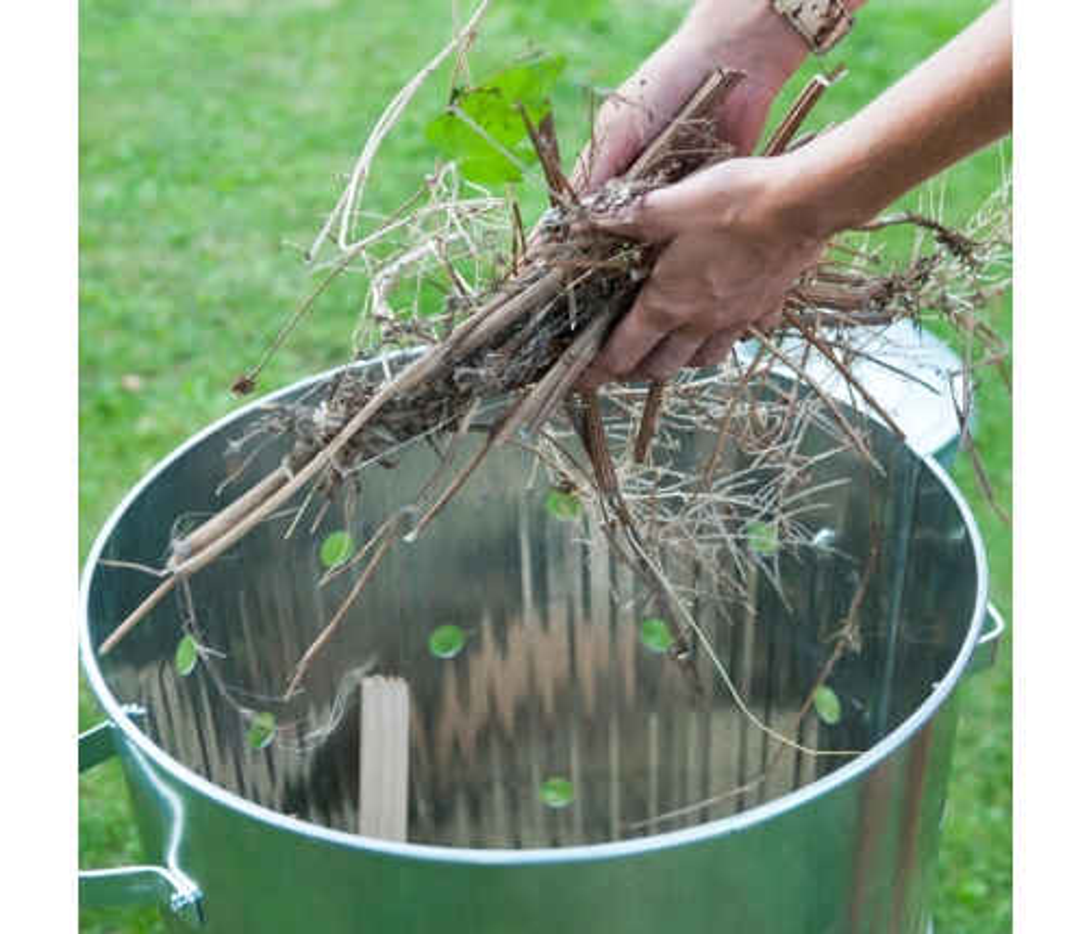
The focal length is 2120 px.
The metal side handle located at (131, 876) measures 4 centimetres across.
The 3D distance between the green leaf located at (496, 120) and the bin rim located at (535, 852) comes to 36 centimetres.
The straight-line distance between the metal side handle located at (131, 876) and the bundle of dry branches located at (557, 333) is 35 centimetres.
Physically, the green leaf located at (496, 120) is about 7 centimetres in length.
